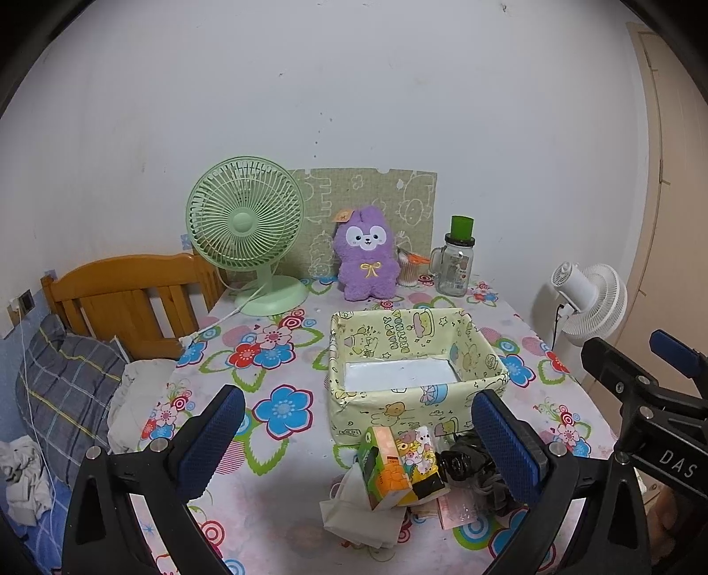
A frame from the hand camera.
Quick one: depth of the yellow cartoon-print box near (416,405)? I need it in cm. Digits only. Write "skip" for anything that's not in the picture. 25
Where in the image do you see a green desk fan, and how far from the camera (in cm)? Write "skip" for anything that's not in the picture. (248,235), 42 centimetres
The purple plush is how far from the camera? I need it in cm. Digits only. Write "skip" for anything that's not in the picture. 58
